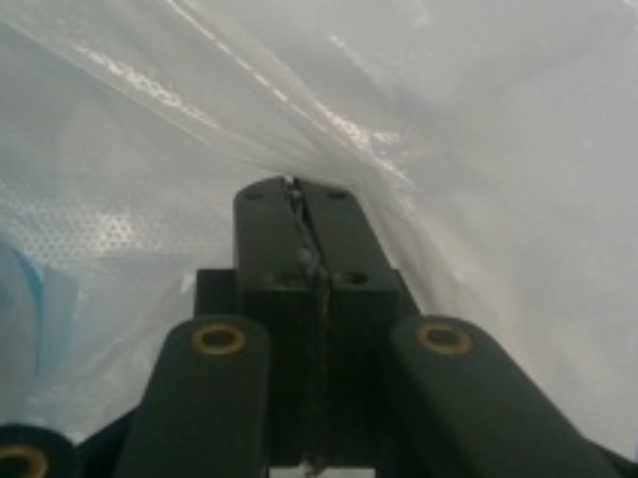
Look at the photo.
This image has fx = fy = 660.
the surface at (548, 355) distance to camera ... 10 centimeters
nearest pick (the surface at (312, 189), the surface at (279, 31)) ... the surface at (312, 189)
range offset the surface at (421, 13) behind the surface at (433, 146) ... 3 centimeters
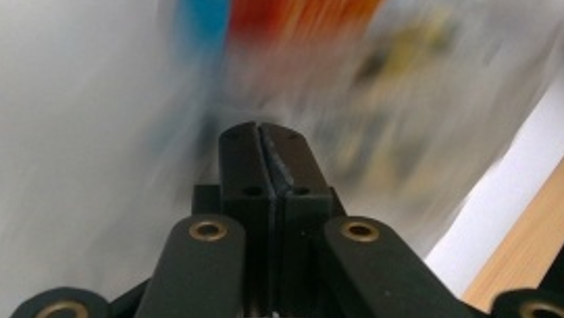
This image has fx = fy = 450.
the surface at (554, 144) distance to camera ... 26 centimeters
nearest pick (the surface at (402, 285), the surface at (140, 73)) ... the surface at (402, 285)
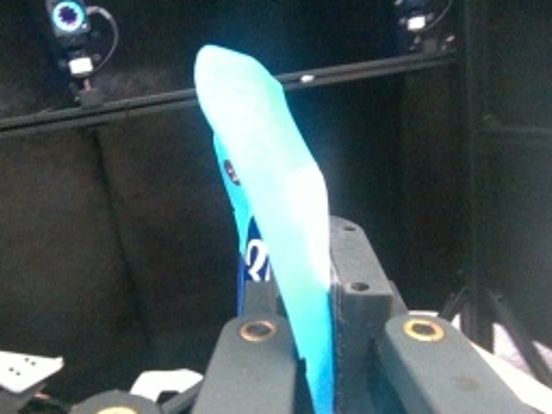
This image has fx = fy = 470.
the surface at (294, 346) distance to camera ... 7 centimeters
